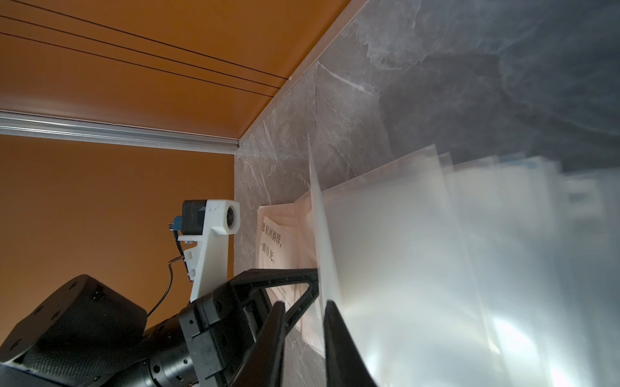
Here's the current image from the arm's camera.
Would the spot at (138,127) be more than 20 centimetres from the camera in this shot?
yes
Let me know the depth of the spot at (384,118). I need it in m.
0.177 metres from the camera.
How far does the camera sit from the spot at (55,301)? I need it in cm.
It's 16.3 centimetres away.
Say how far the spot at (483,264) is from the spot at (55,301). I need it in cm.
roughly 28.4 centimetres
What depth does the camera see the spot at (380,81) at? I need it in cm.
The spot at (380,81) sits about 18.2 centimetres away.
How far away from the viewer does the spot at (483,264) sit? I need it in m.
Somewhere near 0.106 metres.
